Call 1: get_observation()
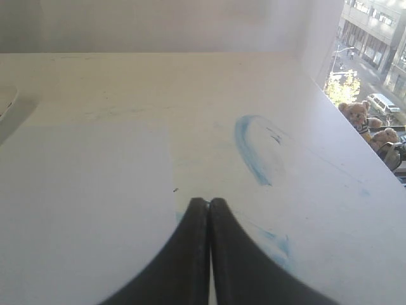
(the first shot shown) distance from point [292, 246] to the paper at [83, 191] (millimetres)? 220
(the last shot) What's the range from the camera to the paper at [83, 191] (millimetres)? 337
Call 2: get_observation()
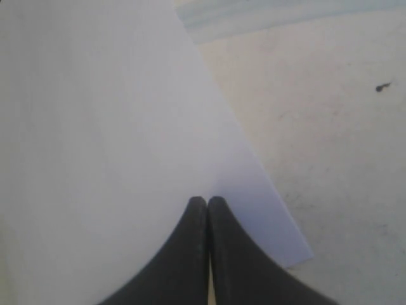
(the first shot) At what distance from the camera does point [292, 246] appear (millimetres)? 290
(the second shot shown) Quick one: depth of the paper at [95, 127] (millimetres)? 158
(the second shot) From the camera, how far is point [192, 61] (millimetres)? 127
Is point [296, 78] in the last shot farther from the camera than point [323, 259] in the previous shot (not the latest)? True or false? false
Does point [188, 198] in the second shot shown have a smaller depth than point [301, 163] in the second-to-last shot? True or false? true
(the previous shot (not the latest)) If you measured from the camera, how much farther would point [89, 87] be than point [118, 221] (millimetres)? 228
